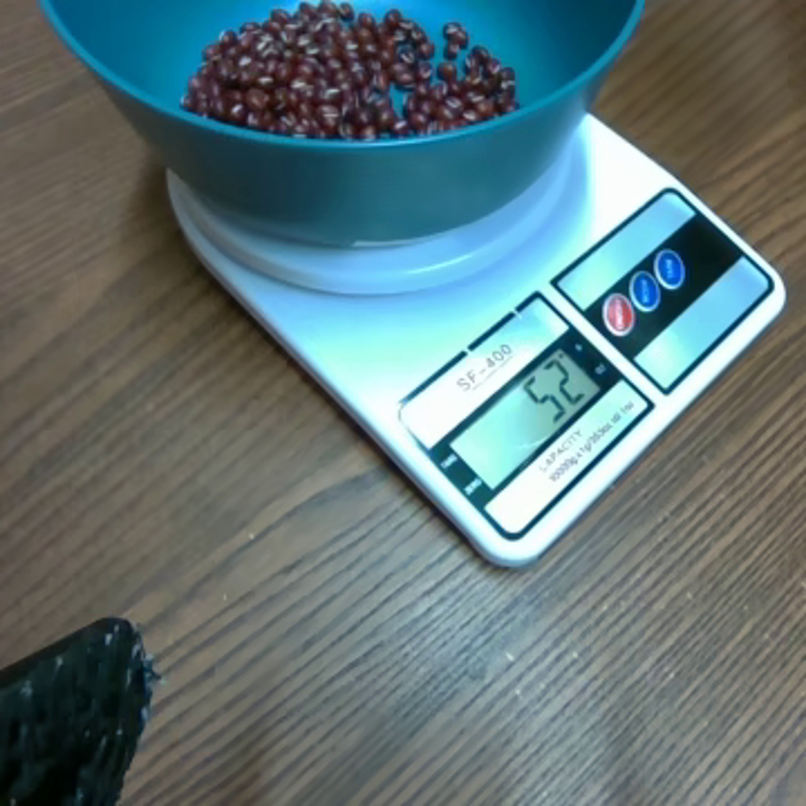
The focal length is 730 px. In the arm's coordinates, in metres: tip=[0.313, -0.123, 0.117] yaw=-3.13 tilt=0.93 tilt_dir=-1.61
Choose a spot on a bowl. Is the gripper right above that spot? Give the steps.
Bowl: at (348, 160)
Going straight down, the gripper lands at: (469, 725)
Offset right in the picture ≈ -0.034 m
Offset up in the picture ≈ 0.113 m
Picture right, in the arm's axes = (cos(yaw), sin(yaw)) = (cos(-3.13), sin(-3.13)) = (-1.000, -0.012)
Picture up, in the arm's axes = (-sin(yaw), cos(yaw)) = (0.012, -1.000)
Move = offset right · picture right + offset up · picture up = -0.034 · (-1.000, -0.012) + 0.113 · (0.012, -1.000) = (0.035, -0.113) m
New position = tip + move = (0.313, -0.123) + (0.035, -0.113) = (0.348, -0.236) m
Distance to move = √(0.035² + (-0.113)²) = 0.118 m
Lined up (within 0.02 m)? 0.118 ≥ 0.02, so no
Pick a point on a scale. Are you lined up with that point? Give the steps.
Scale: at (592, 381)
Going straight down, the gripper lands at: (469, 725)
Offset right in the picture ≈ 0.037 m
Offset up in the picture ≈ 0.104 m
Picture right, in the arm's axes = (cos(yaw), sin(yaw)) = (cos(-3.13), sin(-3.13)) = (-1.000, -0.012)
Picture up, in the arm's axes = (-sin(yaw), cos(yaw)) = (0.012, -1.000)
Move = offset right · picture right + offset up · picture up = 0.037 · (-1.000, -0.012) + 0.104 · (0.012, -1.000) = (-0.036, -0.104) m
New position = tip + move = (0.313, -0.123) + (-0.036, -0.104) = (0.277, -0.227) m
Distance to move = √((-0.036)² + (-0.104)²) = 0.110 m
Lined up (within 0.02 m)? 0.110 ≥ 0.02, so no
